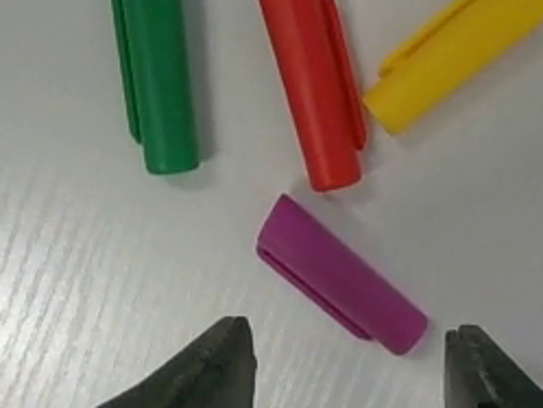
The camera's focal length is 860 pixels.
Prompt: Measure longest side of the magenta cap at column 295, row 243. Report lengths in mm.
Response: 41 millimetres

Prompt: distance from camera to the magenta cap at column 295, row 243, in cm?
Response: 17.5 centimetres

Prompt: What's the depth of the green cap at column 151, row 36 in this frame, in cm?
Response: 16.5 centimetres

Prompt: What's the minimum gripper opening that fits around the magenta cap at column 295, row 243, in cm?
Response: 1.3 centimetres

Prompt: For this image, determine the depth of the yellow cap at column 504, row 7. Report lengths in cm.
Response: 16.8 centimetres

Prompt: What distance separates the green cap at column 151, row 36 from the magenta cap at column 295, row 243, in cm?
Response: 4.9 centimetres

